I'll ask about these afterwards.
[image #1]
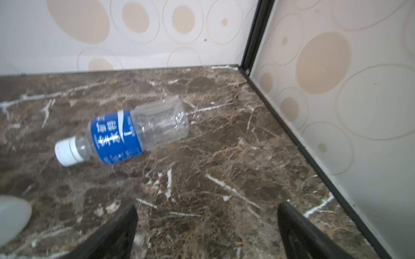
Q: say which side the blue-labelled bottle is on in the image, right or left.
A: left
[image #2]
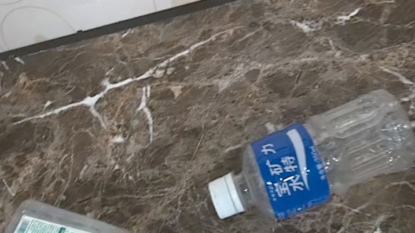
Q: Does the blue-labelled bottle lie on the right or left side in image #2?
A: right
